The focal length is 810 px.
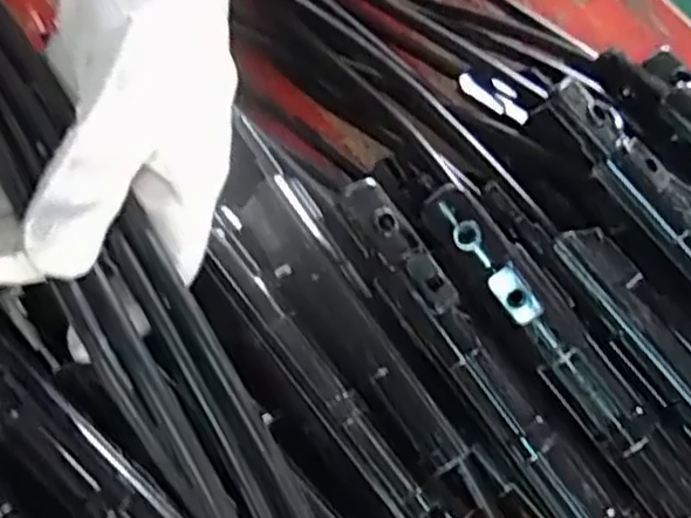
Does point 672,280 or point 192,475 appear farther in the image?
point 672,280

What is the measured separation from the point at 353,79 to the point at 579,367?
0.670 feet

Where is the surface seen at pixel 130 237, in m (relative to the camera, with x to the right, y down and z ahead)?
(-0.078, -0.007, 0.306)

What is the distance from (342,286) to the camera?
0.371 m

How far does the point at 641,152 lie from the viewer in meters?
0.374

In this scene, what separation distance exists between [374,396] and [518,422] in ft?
0.213

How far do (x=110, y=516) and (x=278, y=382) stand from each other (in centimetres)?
8.5

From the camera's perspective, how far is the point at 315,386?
1.163 ft

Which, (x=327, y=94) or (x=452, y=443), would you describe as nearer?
(x=452, y=443)

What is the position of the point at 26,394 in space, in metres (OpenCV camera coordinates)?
(-0.122, 0.053, 0.322)

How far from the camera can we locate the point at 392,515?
338 millimetres

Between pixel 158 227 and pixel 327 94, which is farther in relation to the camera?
pixel 327 94

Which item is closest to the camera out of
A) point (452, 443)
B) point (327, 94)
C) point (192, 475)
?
point (192, 475)

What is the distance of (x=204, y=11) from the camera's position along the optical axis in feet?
1.018

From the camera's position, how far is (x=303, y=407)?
352mm

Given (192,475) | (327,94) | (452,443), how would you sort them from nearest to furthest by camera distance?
(192,475), (452,443), (327,94)

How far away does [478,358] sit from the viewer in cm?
35.7

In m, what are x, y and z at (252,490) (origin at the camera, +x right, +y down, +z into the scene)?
(-0.034, 0.088, 0.306)

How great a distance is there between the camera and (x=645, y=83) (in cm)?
41.1

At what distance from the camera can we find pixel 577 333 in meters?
0.356

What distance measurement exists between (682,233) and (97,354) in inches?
10.46

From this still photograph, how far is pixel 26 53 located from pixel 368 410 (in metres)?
0.199

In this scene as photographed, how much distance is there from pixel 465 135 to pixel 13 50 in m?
0.207
